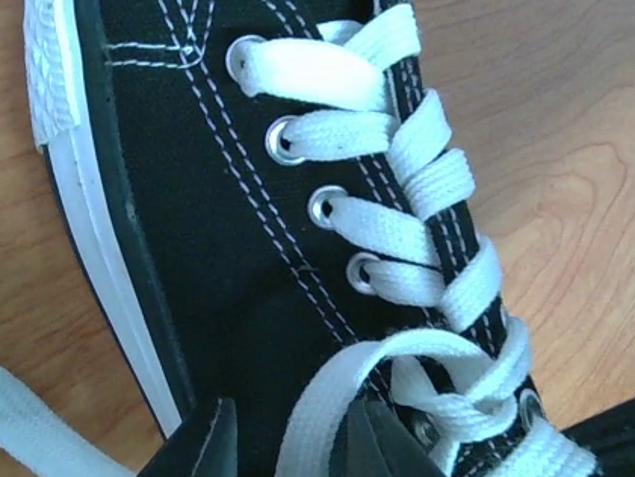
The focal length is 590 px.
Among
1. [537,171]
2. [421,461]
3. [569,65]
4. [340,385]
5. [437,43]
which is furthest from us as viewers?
[569,65]

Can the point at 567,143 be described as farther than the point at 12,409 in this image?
Yes

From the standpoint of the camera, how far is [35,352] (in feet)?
0.390

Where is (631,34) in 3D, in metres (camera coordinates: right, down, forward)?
(0.147, -0.096, 0.280)

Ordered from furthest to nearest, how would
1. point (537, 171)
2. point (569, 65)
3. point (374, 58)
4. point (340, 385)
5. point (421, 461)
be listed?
point (569, 65)
point (537, 171)
point (374, 58)
point (340, 385)
point (421, 461)

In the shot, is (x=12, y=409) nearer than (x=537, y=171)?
Yes

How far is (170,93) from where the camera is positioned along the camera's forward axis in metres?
0.109

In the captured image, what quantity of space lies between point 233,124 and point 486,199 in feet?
0.388

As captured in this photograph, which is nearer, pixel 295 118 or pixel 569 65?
pixel 295 118

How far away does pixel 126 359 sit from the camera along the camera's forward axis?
12.0 centimetres

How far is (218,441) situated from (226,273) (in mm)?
39

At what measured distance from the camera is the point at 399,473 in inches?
2.77

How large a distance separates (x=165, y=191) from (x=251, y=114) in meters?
0.023

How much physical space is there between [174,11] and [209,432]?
0.074 m

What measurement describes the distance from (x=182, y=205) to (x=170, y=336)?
0.081 ft

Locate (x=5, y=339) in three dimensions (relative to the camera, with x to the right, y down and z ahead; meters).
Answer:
(-0.063, 0.020, 0.116)

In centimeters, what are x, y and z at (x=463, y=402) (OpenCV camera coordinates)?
(2.4, 2.7, 9.8)

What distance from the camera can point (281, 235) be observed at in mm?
121

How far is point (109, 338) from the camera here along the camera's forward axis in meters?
0.128

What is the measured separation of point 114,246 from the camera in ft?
0.354

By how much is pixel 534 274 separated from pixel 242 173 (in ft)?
0.456

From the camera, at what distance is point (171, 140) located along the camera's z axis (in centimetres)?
10.9

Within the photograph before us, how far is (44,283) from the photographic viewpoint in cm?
12.1
